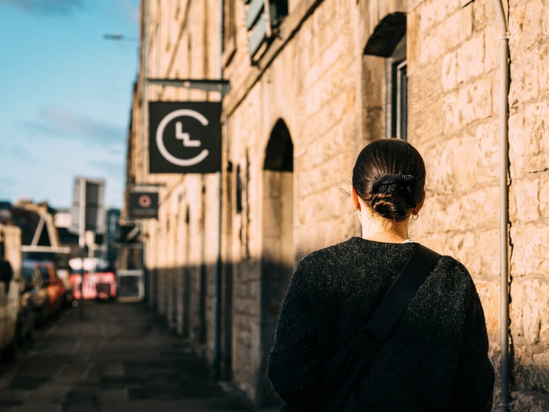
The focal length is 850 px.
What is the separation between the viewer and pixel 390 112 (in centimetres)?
599

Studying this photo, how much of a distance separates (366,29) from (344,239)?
1.53 m

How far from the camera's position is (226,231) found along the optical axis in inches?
487

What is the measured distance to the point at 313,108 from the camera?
7403mm

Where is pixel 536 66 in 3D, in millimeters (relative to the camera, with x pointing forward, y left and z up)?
(3534, -1098, 582)

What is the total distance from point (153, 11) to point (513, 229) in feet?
107

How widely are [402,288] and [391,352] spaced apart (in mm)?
167

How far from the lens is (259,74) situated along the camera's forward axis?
31.8 ft

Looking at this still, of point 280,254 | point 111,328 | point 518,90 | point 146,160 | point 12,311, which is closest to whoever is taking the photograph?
point 518,90

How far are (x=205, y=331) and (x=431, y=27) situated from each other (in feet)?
35.0

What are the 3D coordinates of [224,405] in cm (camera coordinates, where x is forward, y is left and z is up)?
(966, 57, -227)

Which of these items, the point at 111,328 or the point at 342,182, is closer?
the point at 342,182

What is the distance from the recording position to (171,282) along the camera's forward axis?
76.8ft

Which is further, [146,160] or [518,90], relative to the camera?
[146,160]

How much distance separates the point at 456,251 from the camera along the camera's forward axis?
431 centimetres

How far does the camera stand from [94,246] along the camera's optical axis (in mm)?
32808

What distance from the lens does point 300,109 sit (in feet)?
25.8

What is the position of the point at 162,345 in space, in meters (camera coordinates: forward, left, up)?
(17.58, 2.31, -2.88)

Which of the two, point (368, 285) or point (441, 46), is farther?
point (441, 46)

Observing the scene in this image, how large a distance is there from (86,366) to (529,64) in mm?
11299

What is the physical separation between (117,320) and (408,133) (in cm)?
2123

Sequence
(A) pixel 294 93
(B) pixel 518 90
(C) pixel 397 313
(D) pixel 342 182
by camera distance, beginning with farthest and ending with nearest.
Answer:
(A) pixel 294 93 → (D) pixel 342 182 → (B) pixel 518 90 → (C) pixel 397 313

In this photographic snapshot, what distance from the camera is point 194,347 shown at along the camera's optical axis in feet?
53.4
